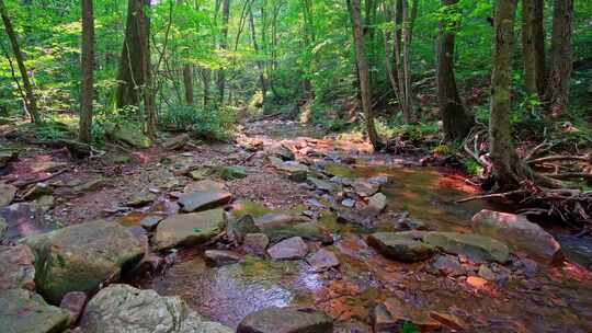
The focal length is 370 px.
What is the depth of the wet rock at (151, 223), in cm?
524.8
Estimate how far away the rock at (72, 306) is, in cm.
302.1
